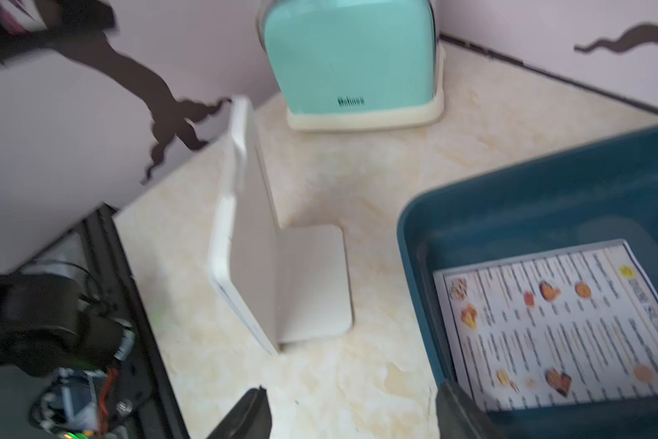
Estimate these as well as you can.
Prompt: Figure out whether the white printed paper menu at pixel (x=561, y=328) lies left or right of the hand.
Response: The answer is right.

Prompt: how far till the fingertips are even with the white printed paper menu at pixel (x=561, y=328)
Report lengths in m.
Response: 0.164 m from the fingertips.

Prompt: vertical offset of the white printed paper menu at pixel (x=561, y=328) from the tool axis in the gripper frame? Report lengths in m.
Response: Shift 0.119 m down.

